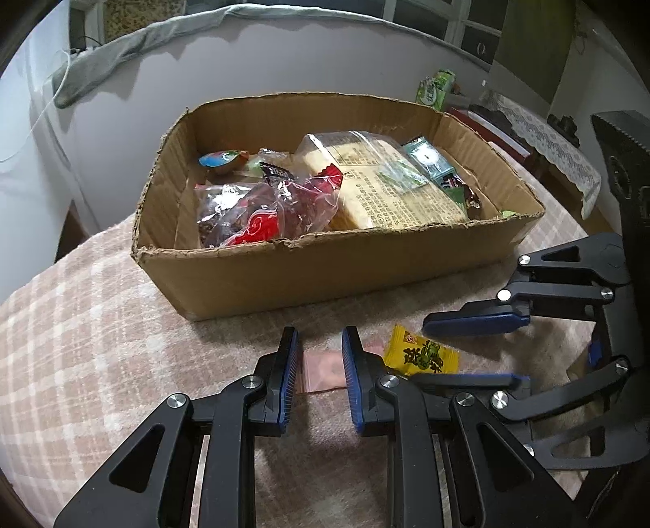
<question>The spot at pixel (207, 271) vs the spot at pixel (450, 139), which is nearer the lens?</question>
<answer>spot at pixel (207, 271)</answer>
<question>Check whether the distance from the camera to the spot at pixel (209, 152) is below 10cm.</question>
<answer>no</answer>
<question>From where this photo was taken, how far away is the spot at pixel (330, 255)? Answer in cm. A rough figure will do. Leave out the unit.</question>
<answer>9</answer>
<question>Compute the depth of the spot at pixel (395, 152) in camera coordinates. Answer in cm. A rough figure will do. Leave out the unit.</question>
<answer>17</answer>
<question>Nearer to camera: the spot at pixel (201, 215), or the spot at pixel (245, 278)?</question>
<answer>spot at pixel (245, 278)</answer>
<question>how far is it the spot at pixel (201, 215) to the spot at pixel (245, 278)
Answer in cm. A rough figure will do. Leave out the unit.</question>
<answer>6</answer>
